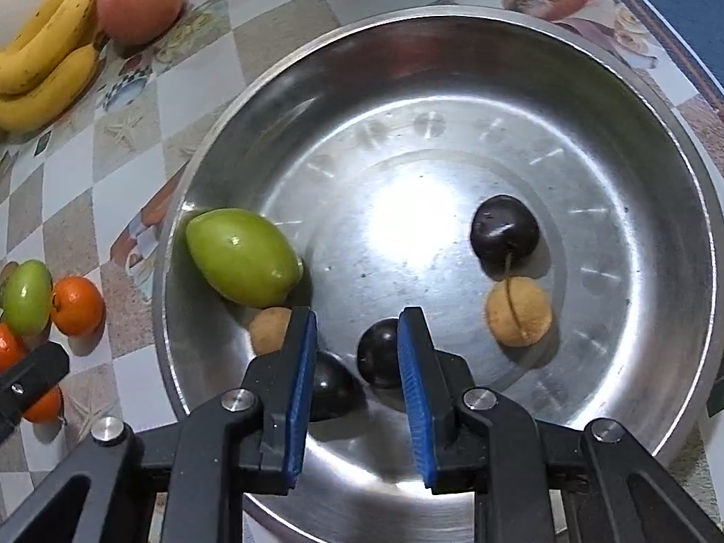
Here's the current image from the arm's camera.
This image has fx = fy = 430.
Tell me how far into the scene the steel bowl at (x=372, y=142) sits, measured from the camera.
(A) 38 cm
(B) 6 cm
(C) 11 cm
(D) 20 cm
D
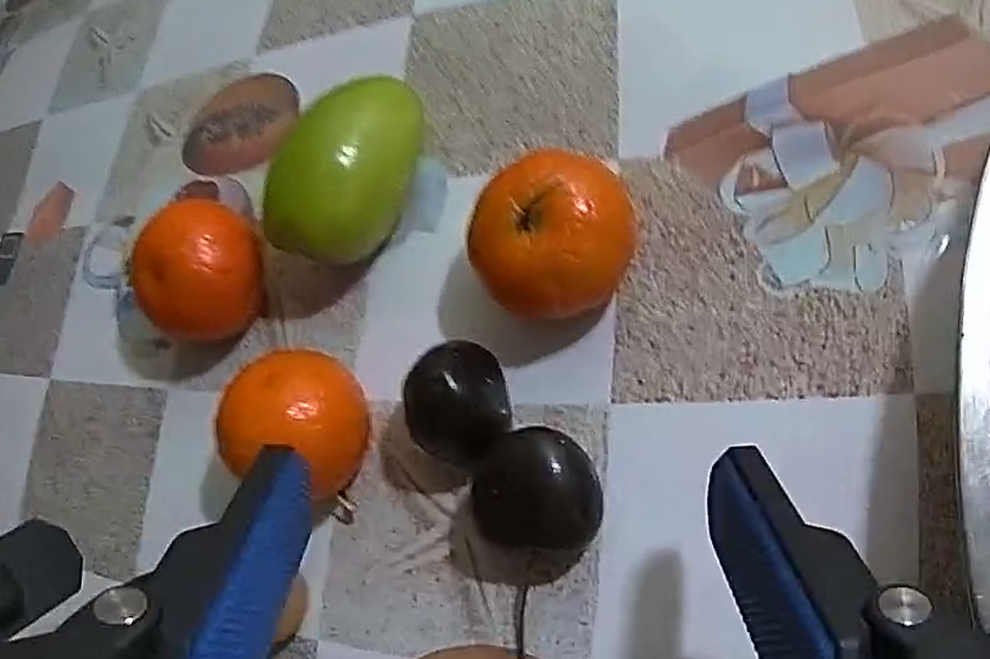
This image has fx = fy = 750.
Tell me how far into the scene the green fruit at (x=340, y=173) sits, measured from the camera.
(A) 18 cm
(B) 39 cm
A
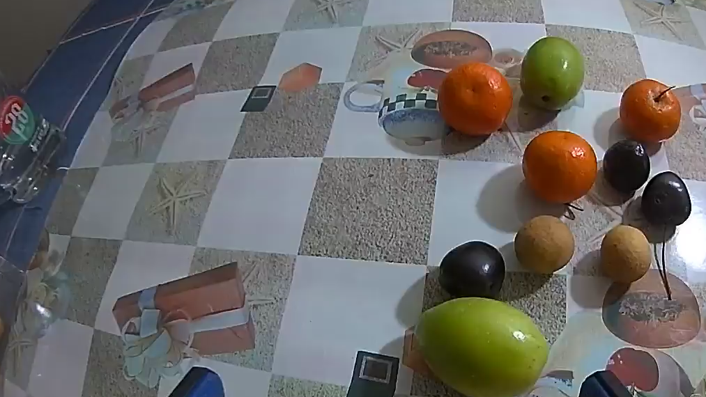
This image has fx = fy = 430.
Tell me how far into the scene the green fruit at (x=481, y=347) sits, measured from the camera.
(A) 8 cm
(B) 15 cm
(C) 4 cm
B
